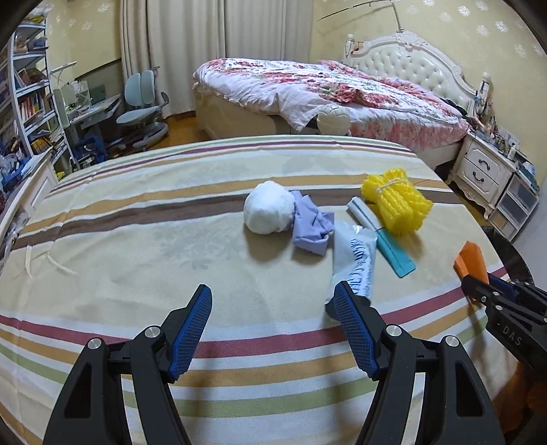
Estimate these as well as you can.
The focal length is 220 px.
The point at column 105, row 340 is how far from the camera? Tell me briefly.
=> Roughly 11.2 cm from the viewpoint.
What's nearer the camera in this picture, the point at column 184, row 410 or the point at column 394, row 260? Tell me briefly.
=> the point at column 184, row 410
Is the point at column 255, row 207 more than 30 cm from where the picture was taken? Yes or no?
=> No.
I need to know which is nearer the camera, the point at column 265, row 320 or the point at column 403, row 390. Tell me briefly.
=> The point at column 403, row 390 is the nearer one.
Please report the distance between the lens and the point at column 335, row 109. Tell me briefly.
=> 49.7 cm or so.
